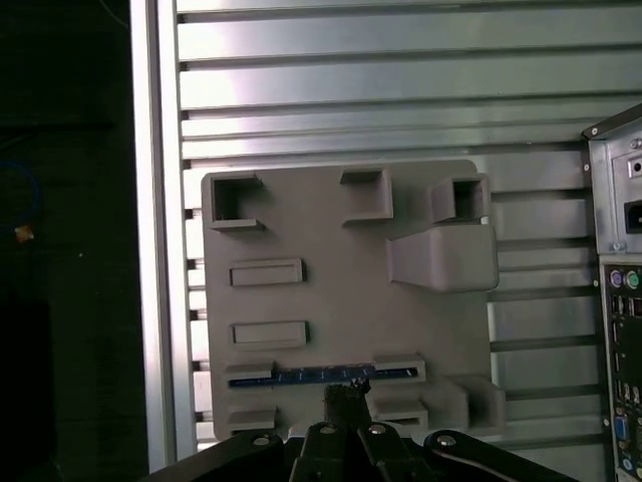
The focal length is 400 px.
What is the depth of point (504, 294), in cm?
31.9
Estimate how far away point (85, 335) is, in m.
1.113
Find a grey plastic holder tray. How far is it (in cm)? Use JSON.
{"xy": [311, 285], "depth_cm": 30.7}
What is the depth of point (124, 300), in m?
1.115
